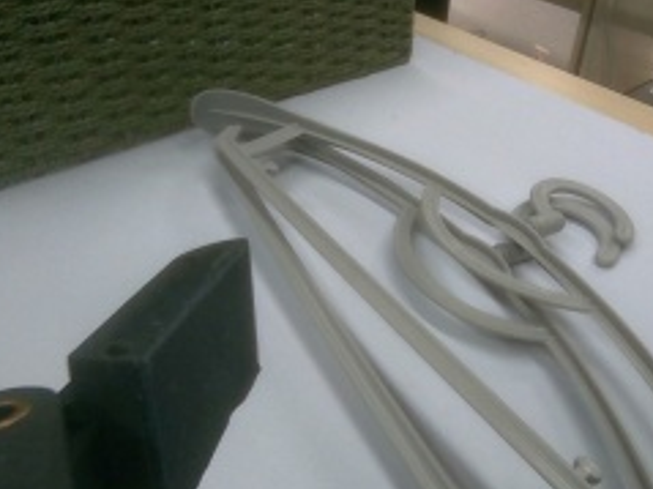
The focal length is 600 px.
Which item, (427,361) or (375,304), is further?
(375,304)

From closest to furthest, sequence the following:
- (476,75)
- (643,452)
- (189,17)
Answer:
(643,452) → (189,17) → (476,75)

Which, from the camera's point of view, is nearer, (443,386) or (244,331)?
(244,331)

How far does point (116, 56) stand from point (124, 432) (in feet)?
1.163

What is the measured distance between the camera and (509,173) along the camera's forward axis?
386 mm

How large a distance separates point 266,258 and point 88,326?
8.9cm

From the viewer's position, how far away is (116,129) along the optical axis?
0.403 metres

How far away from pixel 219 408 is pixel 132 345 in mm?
21

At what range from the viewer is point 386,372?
0.859ft

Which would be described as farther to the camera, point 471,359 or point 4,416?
point 471,359

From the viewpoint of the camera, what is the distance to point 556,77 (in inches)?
21.97

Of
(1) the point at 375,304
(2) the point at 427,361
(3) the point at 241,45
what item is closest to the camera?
(2) the point at 427,361

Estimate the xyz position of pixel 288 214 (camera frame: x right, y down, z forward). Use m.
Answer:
(-0.018, -0.015, 0.308)

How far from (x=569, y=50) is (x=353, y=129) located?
2070mm

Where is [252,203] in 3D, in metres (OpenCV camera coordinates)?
(-0.039, -0.023, 0.337)

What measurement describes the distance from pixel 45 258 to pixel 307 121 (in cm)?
16.6

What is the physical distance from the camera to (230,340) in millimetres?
89

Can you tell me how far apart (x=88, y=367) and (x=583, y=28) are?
1.963 metres

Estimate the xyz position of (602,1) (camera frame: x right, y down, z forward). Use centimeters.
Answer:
(82.2, -72.9, 165.8)

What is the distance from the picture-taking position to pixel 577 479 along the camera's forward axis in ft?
0.607

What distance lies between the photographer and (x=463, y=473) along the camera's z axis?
8.75 inches

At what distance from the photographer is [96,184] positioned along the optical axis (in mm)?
384

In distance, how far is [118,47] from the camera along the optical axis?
0.378 metres
